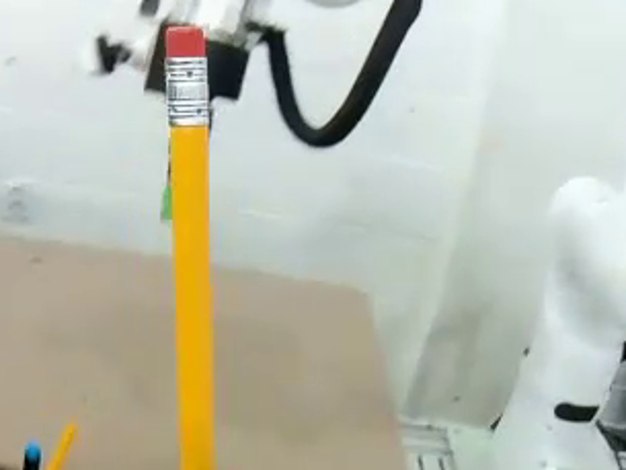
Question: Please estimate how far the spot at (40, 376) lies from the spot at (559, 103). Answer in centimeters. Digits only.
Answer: 157

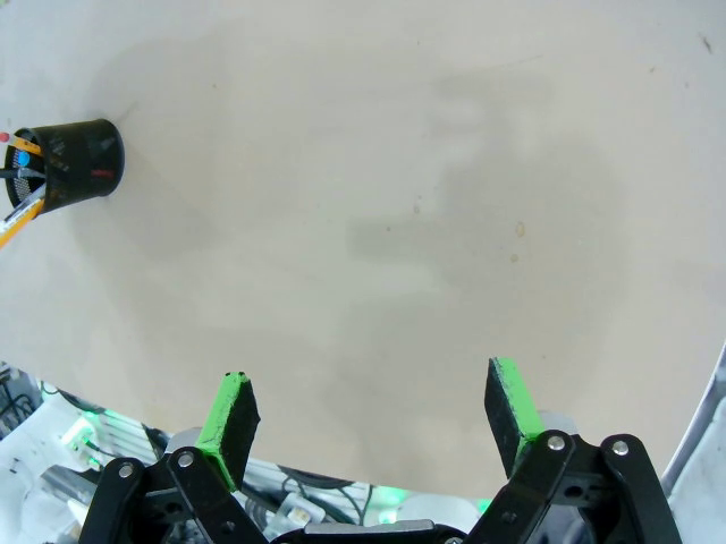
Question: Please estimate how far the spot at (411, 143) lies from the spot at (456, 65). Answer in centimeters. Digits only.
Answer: 7

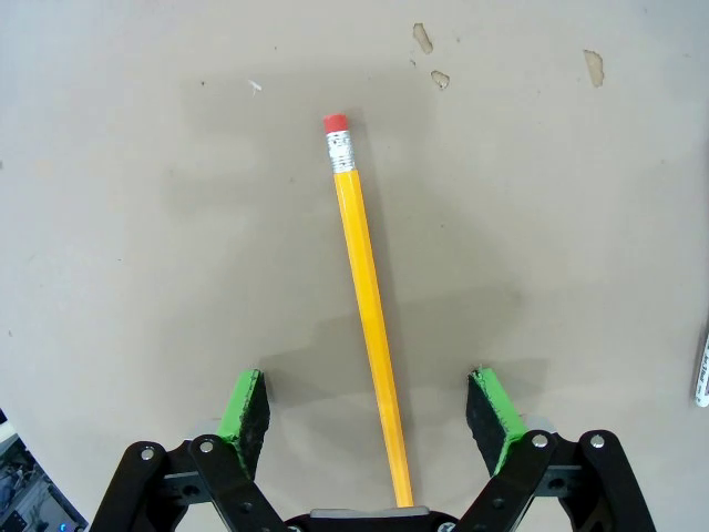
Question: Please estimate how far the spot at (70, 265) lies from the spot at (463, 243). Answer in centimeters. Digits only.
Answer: 16

